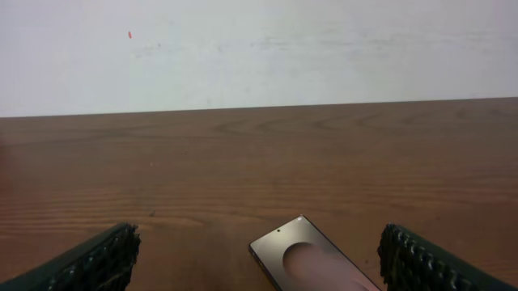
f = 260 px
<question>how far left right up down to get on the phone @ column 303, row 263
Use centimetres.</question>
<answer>right 4.2 centimetres / down 14.5 centimetres</answer>
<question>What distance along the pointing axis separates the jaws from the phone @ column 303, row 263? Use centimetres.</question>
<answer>about 11.0 centimetres</answer>
